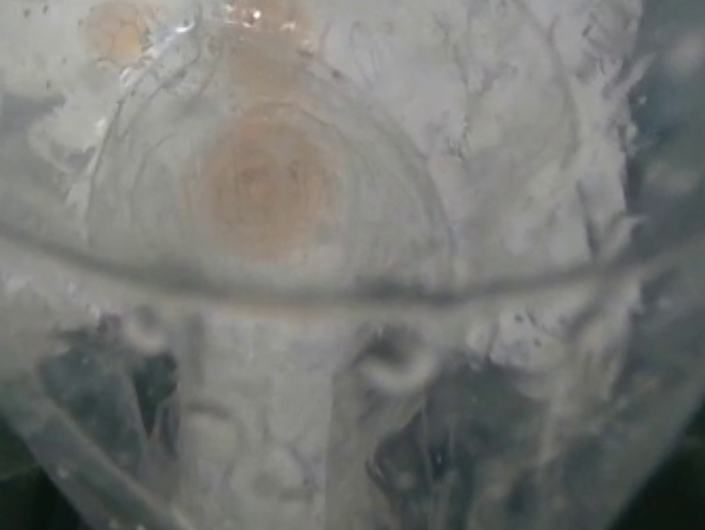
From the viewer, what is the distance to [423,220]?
25.6cm

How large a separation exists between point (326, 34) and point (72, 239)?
95 mm

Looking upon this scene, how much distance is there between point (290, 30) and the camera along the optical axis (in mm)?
232

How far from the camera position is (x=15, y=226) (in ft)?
0.779

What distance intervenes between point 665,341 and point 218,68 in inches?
6.66

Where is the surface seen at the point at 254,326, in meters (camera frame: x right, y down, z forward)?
(-0.030, 0.018, 0.249)

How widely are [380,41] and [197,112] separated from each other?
0.057 metres

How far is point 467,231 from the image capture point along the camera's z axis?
0.260 meters

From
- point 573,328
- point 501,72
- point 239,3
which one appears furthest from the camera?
point 573,328

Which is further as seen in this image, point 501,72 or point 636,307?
point 636,307

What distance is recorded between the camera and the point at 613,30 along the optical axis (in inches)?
9.98

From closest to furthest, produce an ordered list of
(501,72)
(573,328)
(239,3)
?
1. (239,3)
2. (501,72)
3. (573,328)

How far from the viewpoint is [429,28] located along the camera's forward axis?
0.241 m

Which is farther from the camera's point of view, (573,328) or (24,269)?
(573,328)

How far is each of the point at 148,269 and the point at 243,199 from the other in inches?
1.38

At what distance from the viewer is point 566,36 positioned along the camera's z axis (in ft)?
0.822

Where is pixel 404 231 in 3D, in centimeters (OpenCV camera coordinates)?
(1.5, -1.1, 25.5)

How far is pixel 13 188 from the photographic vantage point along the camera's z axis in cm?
23.5

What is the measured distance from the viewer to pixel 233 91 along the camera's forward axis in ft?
0.772

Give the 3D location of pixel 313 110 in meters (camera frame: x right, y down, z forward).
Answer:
(-0.012, -0.045, 0.241)

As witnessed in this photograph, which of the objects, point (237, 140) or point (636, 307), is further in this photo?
point (636, 307)

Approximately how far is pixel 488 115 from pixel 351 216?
5.2 centimetres
